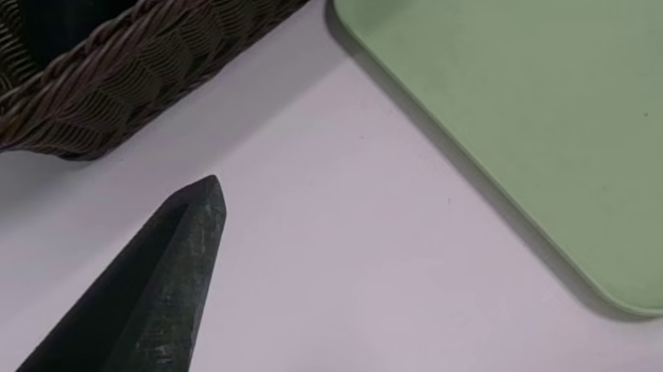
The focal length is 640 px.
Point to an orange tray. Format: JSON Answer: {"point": null}
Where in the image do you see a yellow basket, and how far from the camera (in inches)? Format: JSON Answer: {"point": null, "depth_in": null}
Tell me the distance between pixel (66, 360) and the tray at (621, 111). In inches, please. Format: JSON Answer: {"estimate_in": 12.2}
